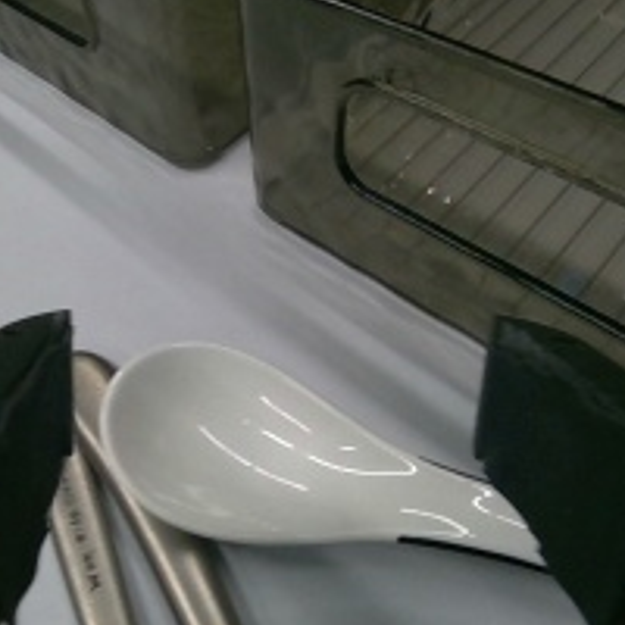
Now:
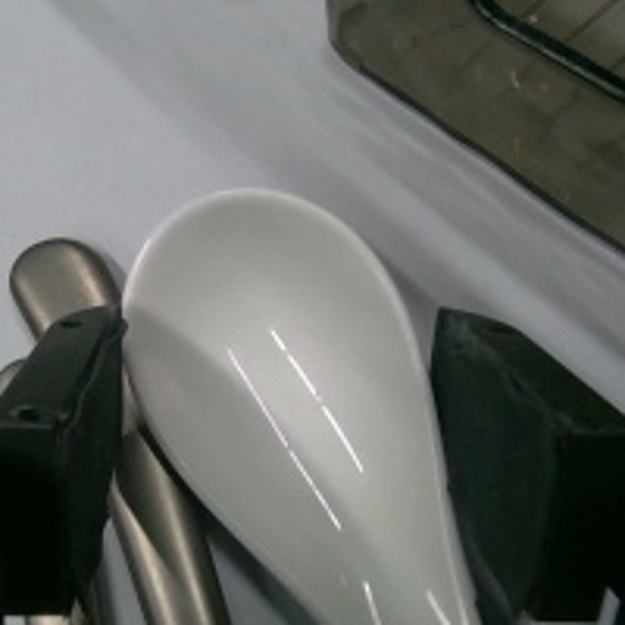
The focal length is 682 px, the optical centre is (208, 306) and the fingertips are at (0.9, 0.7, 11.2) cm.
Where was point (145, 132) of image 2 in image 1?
[131, 273]
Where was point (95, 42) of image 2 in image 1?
[85, 210]
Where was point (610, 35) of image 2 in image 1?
[440, 197]
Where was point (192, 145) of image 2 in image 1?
[167, 280]
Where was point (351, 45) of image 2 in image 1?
[274, 207]
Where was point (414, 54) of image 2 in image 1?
[315, 212]
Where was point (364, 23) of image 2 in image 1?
[280, 192]
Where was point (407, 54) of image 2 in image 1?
[311, 212]
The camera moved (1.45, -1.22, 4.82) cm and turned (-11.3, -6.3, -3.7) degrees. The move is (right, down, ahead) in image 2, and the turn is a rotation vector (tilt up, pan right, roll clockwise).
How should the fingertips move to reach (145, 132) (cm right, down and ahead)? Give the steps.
In image 1: (131, 273)
Lens distortion: small
With the camera's turn undone = (131, 273) rotated by (11.3, 6.3, 3.7) degrees = (212, 133)
Shift in x = 212 - 145 = 67 px
Pixels from centre = 212 - 208 = 4 px
Depth = (focal length × move right - pixels from centre × move ahead) / shift = (682 × 1.45 - 4 × 4.82) / 67 = (988.9 - 19.28) / 67 = 969.62 / 67 = 14.5 cm
Right of the camera = (x - centre x) × depth / focal length = (145 - 208) × 14.5 / 682 = -1.3 cm
Down from the camera = (y - centre y) × depth / focal length = (132 - 306) × 14.5 / 682 = -3.7 cm
From the fingertips = (right, down, depth) - fingertips = (-1.3, -3.7, 14.5) - (0.9, 0.7, 11.2) = (-2.2, -4.4, 3.3) cm
Would closing now pinch that exact spot? no
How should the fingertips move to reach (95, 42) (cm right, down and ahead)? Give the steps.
In image 1: (85, 210)
Lens distortion: small
With the camera's turn undone = (85, 210) rotated by (11.3, 6.3, 3.7) degrees = (168, 64)
Shift in x = 168 - 95 = 73 px
Pixels from centre = 168 - 208 = -40 px
Depth = (focal length × move right - pixels from centre × move ahead) / shift = (682 × 1.45 - (-40) × 4.82) / 73 = (988.9 - (-192.8)) / 73 = 1181.7 / 73 = 16.2 cm
Right of the camera = (x - centre x) × depth / focal length = (95 - 208) × 16.2 / 682 = -2.7 cm
Down from the camera = (y - centre y) × depth / focal length = (42 - 306) × 16.2 / 682 = -6.3 cm
From the fingertips = (right, down, depth) - fingertips = (-2.7, -6.3, 16.2) - (0.9, 0.7, 11.2) = (-3.6, -7.0, 5.0) cm
Would closing now pinch that exact spot? no
